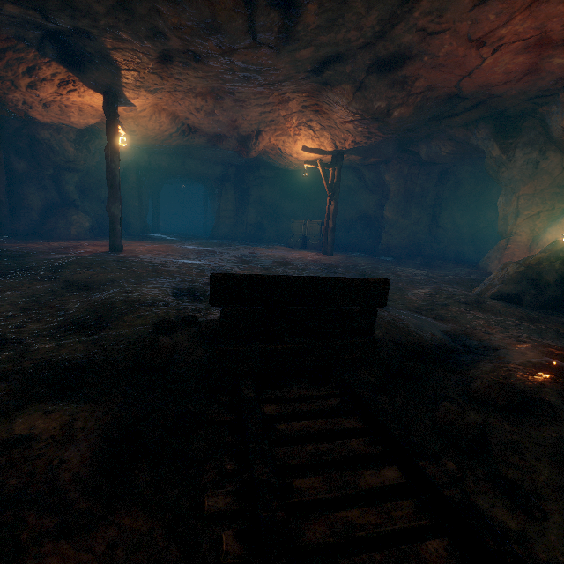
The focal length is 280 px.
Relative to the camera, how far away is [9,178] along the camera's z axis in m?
12.4

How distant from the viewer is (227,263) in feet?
26.7

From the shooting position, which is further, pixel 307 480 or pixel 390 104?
pixel 390 104

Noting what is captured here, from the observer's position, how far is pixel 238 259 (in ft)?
30.1

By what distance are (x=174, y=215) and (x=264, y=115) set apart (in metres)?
19.9

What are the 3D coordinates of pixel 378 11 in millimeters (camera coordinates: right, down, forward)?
(1700, -4775, 4969)

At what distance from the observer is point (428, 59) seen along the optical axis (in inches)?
236

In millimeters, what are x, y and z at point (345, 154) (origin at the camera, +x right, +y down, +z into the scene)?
(2978, -6018, 13328)

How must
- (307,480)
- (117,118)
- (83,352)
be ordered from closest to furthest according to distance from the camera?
(307,480)
(83,352)
(117,118)

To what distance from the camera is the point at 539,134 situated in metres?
8.70

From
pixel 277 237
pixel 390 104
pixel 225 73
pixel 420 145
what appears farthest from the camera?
pixel 277 237

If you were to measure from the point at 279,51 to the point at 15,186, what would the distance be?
1310 cm

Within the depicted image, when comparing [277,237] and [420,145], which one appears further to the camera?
[277,237]

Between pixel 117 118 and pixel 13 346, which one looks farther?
pixel 117 118

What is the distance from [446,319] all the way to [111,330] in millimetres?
4284

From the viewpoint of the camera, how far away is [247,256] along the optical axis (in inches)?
416

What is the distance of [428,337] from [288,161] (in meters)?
13.6

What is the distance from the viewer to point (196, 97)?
975cm

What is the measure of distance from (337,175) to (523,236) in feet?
24.2

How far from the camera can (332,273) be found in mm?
7836

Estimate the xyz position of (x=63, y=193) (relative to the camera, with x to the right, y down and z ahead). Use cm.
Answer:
(-1066, -433, 1379)

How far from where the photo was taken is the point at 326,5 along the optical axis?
15.7 ft

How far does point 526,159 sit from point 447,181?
20.0 feet
